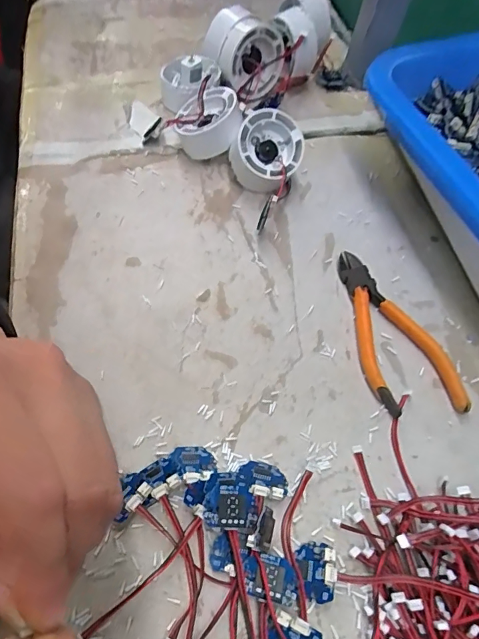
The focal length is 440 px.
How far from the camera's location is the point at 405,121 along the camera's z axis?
343mm

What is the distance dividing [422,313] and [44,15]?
535 millimetres

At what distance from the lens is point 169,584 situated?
20.1 centimetres

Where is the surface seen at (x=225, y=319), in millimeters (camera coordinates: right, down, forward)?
(-13, 4, 310)

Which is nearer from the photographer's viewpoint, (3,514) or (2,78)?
(3,514)

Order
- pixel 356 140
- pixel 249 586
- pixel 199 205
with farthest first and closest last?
pixel 356 140 > pixel 199 205 > pixel 249 586

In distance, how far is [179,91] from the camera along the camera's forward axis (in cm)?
44.1

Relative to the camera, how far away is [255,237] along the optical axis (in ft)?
1.192

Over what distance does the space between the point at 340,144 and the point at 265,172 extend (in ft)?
0.346

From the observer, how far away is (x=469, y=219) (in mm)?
324

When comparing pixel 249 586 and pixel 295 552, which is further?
pixel 295 552

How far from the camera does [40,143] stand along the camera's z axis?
404 millimetres

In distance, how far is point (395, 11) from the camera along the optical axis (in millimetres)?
462

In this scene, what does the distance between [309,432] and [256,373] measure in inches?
2.01

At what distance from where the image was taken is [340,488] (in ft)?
0.812

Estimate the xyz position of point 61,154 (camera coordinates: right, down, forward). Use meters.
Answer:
(-0.160, -0.140, 0.396)

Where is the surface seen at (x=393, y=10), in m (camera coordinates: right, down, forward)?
(0.125, -0.259, 0.461)

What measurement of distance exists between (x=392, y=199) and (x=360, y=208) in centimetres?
2.9

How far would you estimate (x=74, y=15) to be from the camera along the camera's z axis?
21.75 inches

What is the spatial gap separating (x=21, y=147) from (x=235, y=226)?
207 millimetres

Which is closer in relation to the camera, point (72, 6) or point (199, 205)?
point (199, 205)

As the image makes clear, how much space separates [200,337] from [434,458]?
0.161m

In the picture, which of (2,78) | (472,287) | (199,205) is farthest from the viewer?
(2,78)
